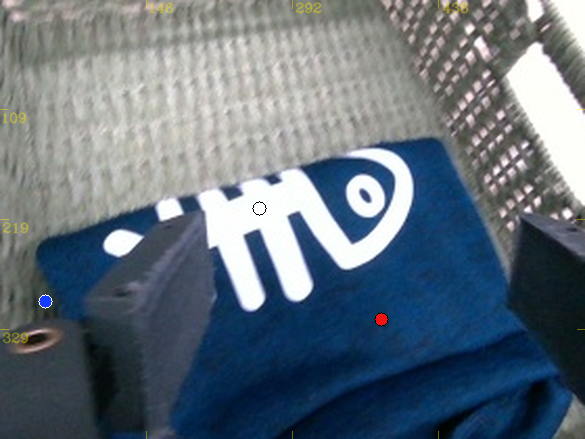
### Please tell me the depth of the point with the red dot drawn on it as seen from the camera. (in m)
0.203 m.

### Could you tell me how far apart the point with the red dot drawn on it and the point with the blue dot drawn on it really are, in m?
0.156 m.

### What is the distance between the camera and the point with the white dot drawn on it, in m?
0.222 m.

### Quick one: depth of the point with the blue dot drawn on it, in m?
0.219 m.

